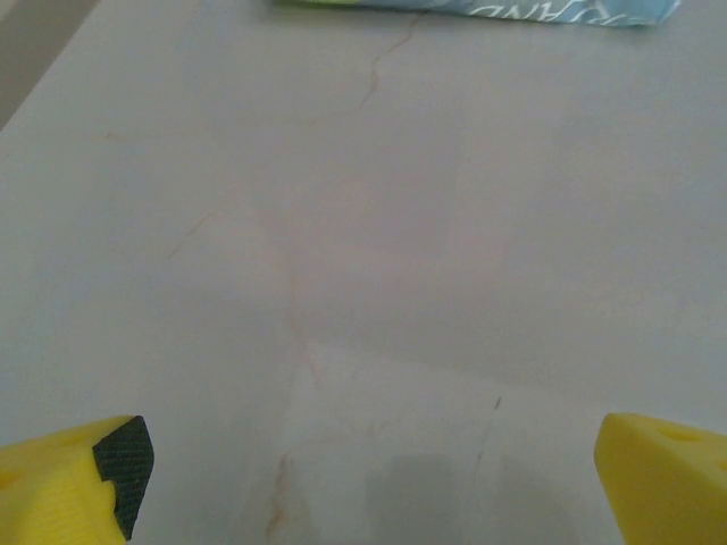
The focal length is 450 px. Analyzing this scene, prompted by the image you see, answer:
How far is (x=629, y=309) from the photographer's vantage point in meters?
0.155

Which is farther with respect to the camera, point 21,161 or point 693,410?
point 21,161

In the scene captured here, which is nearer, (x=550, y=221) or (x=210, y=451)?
(x=210, y=451)

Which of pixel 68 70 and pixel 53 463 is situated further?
pixel 68 70

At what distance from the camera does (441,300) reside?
0.537 feet

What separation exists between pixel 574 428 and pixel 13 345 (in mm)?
208

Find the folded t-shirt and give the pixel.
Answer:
[477, 10]

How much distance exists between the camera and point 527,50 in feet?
0.709

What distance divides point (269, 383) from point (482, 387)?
0.073 metres

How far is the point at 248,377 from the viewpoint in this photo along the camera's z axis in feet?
0.518

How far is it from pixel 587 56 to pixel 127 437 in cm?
23.9

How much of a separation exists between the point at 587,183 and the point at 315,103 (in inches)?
5.01

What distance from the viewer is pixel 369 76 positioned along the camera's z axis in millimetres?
219

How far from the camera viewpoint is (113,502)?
0.271 ft

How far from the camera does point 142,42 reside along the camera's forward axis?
0.815 ft

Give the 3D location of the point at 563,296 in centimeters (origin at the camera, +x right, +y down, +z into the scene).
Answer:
(7.2, 0.9, 16.0)

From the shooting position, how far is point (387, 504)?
13.6cm

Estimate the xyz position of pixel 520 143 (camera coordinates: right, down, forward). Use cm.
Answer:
(6.8, -5.5, 19.2)
